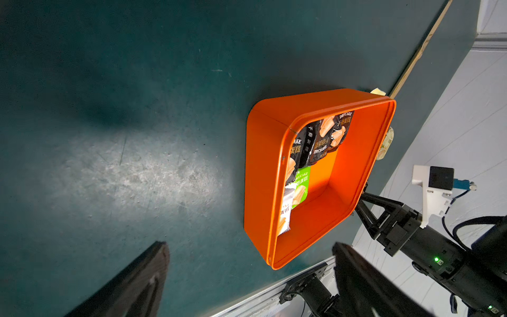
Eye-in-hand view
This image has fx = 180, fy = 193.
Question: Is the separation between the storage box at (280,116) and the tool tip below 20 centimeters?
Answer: Yes.

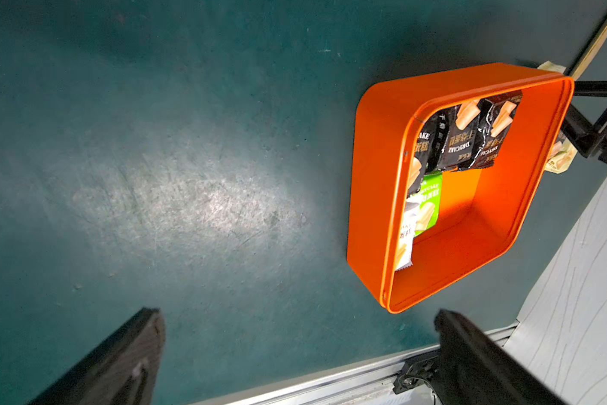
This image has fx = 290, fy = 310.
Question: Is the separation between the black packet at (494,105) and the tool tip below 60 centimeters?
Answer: Yes.

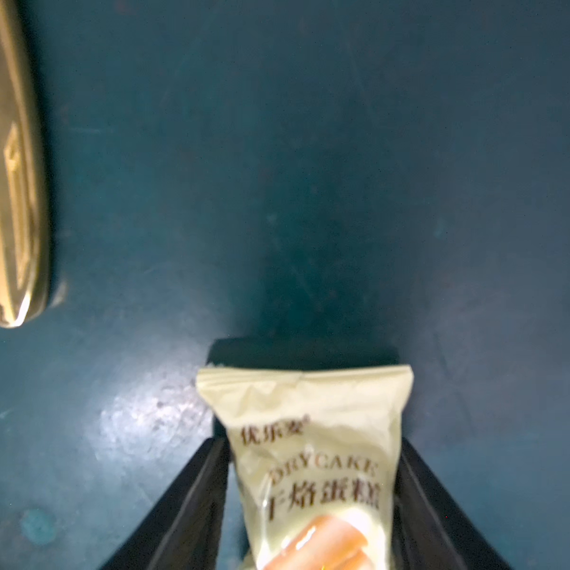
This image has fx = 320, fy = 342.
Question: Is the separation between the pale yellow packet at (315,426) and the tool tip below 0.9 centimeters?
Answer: No.

